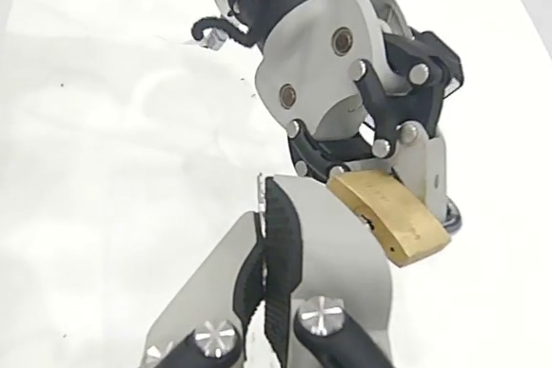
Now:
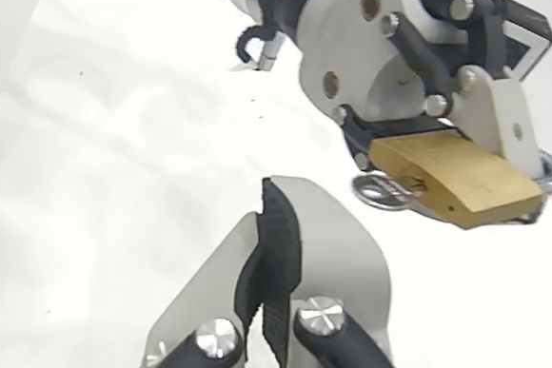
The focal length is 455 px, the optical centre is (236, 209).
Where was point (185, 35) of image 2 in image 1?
[163, 23]
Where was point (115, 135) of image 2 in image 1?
[105, 142]
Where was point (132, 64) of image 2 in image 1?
[113, 64]
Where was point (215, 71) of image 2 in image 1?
[199, 55]
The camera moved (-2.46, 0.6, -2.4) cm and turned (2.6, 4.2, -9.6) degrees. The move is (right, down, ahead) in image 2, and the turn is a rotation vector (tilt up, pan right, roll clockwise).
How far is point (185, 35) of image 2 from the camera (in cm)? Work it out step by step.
In image 1: (163, 23)
Lens distortion: small
Corrected for the turn = (163, 23) rotated by (-2.6, -4.2, 9.6) degrees = (160, 32)
Disparity in x = 160 − 185 = -25 px
Pixels from centre = 160 − 236 = -76 px
Depth = (focal length × move right − pixels from centre × move ahead) / disparity = (455 × (-2.46) − (-76) × (-2.4)) / (-25) = (-1119.3 − 182.4) / (-25) = -1301.7 / (-25) = 52.1 cm
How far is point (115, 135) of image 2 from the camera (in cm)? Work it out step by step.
In image 1: (105, 142)
Lens distortion: small
Corrected for the turn = (105, 142) rotated by (-2.6, -4.2, 9.6) degrees = (81, 138)
Disparity in x = 81 − 115 = -34 px
Pixels from centre = 81 − 236 = -155 px
Depth = (focal length × move right − pixels from centre × move ahead) / disparity = (455 × (-2.46) − (-155) × (-2.4)) / (-34) = (-1119.3 − 372) / (-34) = -1491.3 / (-34) = 43.9 cm
